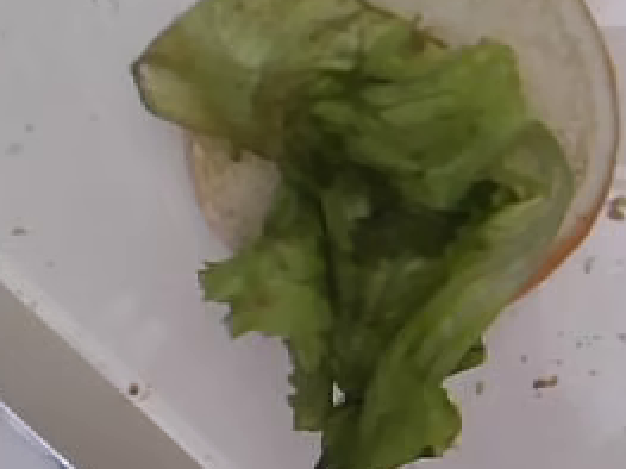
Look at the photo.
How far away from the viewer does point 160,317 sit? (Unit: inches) It's roughly 10.9 in from the lens.
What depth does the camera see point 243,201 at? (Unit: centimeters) About 24.9 cm from the camera.
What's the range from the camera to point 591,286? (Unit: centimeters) It's 26.0 cm away.
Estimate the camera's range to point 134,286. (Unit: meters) Approximately 0.277 m.
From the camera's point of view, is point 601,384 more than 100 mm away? Yes
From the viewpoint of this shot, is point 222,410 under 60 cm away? Yes
